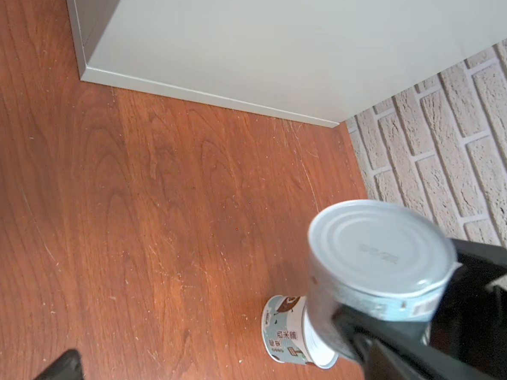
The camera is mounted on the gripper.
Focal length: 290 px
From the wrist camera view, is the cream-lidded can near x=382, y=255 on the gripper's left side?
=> Nope.
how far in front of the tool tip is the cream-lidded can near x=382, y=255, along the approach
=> 0.066 m.
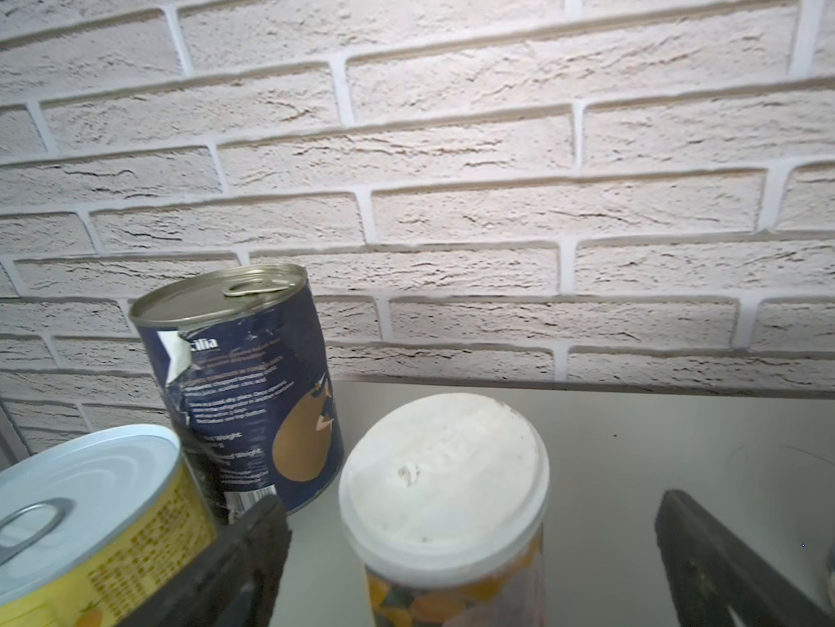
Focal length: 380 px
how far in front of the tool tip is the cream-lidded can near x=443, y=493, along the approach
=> 0.012 m.
